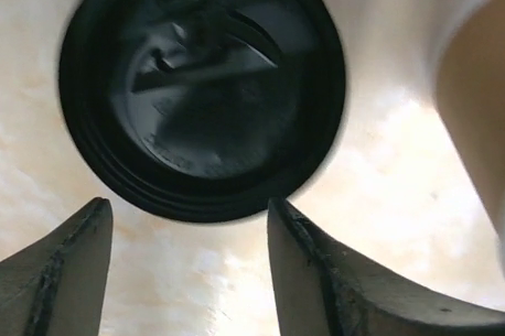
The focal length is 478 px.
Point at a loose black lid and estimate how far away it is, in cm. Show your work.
Pixel: (202, 75)
Edge pixels: (74, 143), (330, 15)
Apparent size = √((330 - 74)² + (143 - 15)²) = 286 px
Physical size ≈ 9.4 cm
Depth = focal length × physical size / apparent size = 478 × 9.4 / 286 = 15.7 cm
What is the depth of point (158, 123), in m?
0.164
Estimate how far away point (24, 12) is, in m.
0.183
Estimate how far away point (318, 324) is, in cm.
9.0
